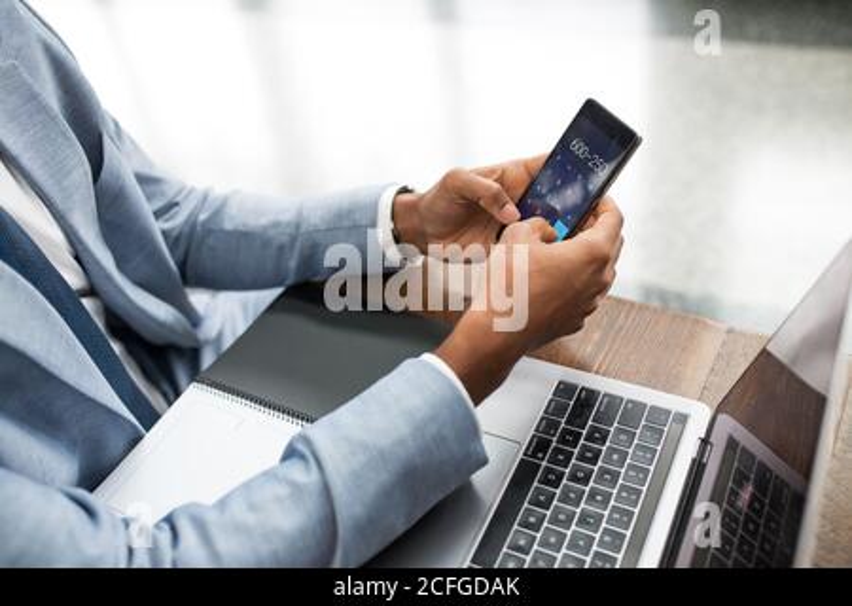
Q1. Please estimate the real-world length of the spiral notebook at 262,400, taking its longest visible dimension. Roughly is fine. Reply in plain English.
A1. Lengthwise, the spiral notebook at 262,400 comes in at around 303 millimetres.

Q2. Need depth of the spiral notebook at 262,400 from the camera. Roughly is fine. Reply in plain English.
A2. The spiral notebook at 262,400 has a depth from the camera of 1003 millimetres.

